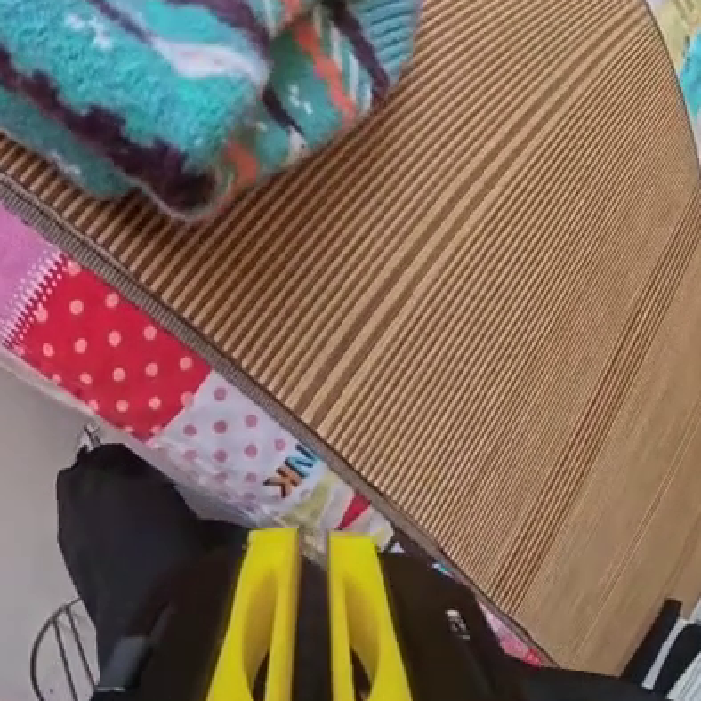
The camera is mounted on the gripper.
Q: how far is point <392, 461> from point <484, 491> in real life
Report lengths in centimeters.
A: About 13.0 cm.
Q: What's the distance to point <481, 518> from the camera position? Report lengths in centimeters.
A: About 48.2 cm.
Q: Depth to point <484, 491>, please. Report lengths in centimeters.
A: About 48.1 cm.
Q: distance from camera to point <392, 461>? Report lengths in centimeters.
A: About 41.2 cm.
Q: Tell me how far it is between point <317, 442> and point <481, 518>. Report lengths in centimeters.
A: About 21.4 cm.
